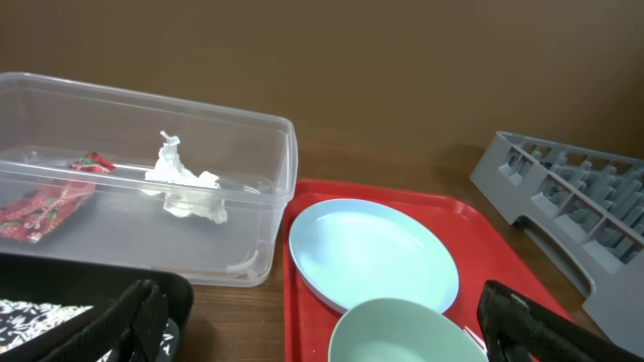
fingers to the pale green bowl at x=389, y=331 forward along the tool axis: 5 in.
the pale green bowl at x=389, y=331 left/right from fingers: 2 in right.
